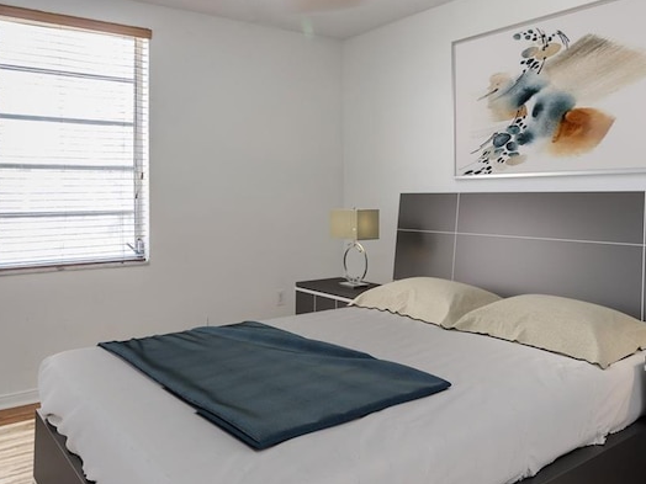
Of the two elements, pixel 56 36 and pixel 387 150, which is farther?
pixel 387 150

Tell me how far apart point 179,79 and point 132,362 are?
103 inches

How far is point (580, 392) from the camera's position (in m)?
2.33

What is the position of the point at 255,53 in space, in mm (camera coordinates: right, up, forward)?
(-562, 1608, 4869)

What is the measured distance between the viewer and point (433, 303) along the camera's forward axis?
3471 millimetres

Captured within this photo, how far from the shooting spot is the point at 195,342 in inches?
117

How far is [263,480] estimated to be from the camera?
63.2 inches

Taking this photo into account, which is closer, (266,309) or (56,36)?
(56,36)

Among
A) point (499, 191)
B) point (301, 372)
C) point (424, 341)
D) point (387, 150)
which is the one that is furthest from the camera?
point (387, 150)

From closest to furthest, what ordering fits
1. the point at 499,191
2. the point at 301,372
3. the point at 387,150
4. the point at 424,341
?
the point at 301,372 < the point at 424,341 < the point at 499,191 < the point at 387,150

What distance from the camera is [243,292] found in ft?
16.2

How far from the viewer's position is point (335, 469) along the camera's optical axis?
65.4 inches

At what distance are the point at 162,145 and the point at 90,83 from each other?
2.16 ft

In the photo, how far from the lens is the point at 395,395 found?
2128mm

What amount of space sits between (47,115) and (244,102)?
1.49m

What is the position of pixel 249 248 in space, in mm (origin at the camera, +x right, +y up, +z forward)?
(-602, -35, 4965)

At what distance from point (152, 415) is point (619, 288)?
2465 millimetres

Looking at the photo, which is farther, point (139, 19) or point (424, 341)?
point (139, 19)

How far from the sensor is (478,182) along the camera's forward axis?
408 cm

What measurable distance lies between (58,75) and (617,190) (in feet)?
12.2

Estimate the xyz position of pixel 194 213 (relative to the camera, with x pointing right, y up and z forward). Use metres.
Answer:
(-1.00, 0.24, 4.67)

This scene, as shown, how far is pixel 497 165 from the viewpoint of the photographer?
390 cm

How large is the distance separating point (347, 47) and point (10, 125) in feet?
9.41
